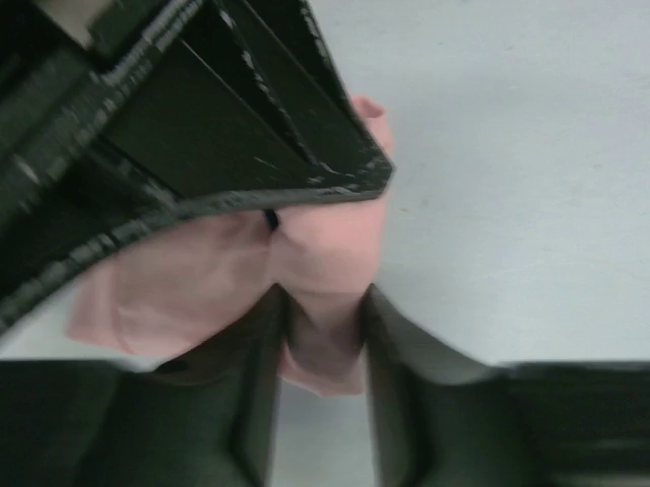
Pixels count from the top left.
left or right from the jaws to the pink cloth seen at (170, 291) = left
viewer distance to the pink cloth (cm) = 16
